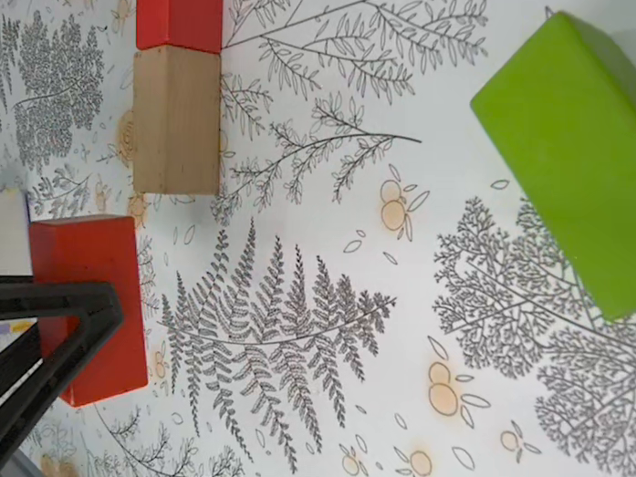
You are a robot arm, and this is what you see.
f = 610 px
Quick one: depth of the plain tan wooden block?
267 millimetres
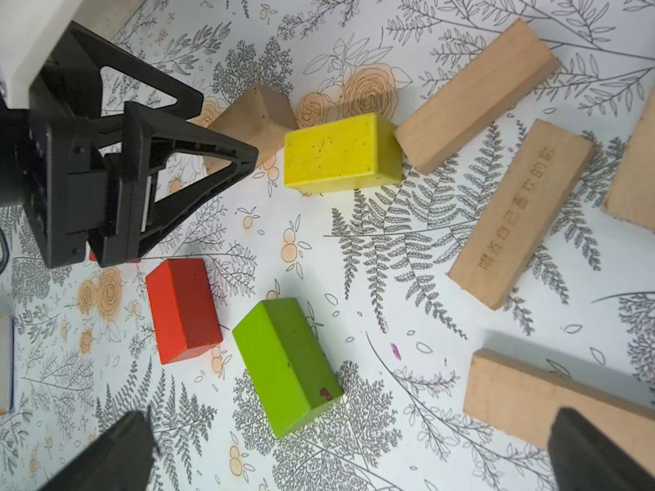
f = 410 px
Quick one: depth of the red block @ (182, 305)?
274 millimetres
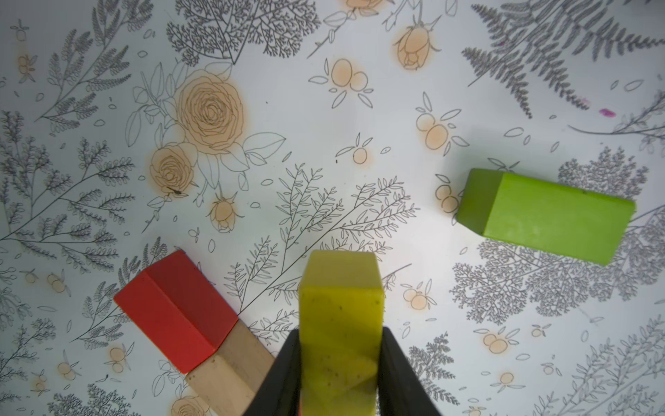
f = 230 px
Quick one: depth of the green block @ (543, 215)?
106 millimetres
